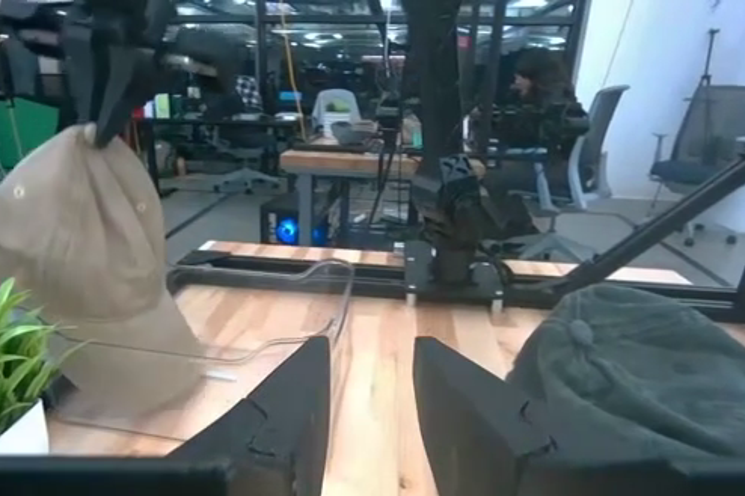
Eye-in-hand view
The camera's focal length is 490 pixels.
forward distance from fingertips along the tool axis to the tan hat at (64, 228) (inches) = 9.4
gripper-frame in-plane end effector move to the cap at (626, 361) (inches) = 6.7 to the right, 3.8 down
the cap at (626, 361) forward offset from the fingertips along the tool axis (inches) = 6.6
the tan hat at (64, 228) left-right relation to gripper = left
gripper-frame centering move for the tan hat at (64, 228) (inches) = 7.9 to the left, 1.2 down
